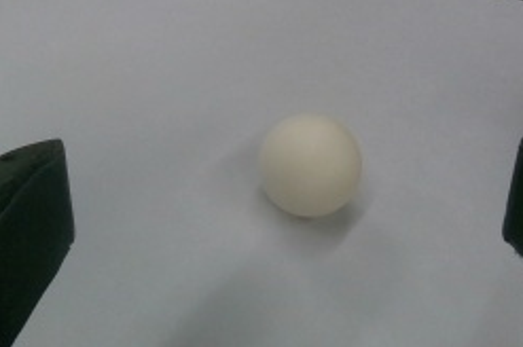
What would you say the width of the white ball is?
1.5 inches
